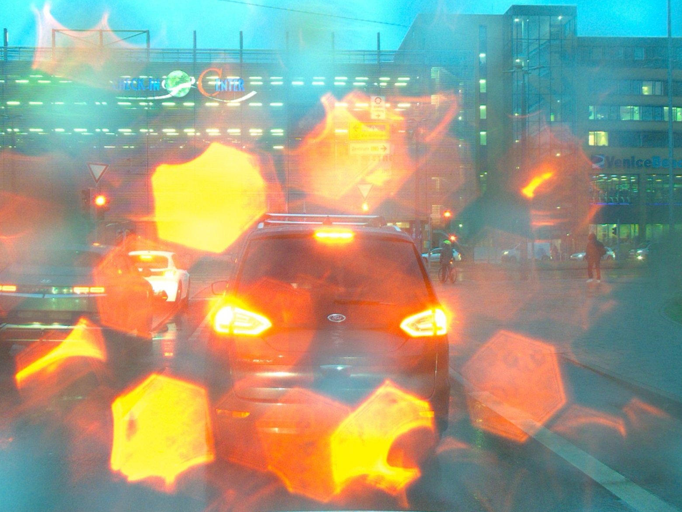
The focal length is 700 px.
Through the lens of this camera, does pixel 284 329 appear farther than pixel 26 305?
No

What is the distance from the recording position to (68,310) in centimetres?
960

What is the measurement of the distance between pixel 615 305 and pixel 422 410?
1273cm

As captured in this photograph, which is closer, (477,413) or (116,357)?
(477,413)

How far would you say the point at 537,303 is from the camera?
671 inches

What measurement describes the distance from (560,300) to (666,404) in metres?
10.8

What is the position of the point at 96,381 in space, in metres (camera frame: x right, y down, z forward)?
(-3.31, 1.62, 9.48)

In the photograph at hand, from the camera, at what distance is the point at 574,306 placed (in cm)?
1621

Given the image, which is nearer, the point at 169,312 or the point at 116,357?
the point at 116,357

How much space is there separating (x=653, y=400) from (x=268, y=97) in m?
21.3

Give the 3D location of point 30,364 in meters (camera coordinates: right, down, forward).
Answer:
(-4.21, 1.39, 9.43)

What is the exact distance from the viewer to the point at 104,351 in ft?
31.8

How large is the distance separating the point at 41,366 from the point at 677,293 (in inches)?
641

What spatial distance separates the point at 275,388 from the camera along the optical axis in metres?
4.62

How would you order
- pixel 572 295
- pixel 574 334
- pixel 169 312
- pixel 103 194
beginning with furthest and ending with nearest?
pixel 103 194 > pixel 572 295 > pixel 169 312 > pixel 574 334

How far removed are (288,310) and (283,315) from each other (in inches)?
1.9

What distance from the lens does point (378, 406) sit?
466 centimetres

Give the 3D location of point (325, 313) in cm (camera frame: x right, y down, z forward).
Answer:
(-10, 37, 471)

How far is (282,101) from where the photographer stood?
87.7 feet

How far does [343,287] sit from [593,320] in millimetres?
10051

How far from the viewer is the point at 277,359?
4637 mm

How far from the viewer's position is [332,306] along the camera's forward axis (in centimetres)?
472

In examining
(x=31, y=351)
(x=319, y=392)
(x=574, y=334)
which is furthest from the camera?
(x=574, y=334)
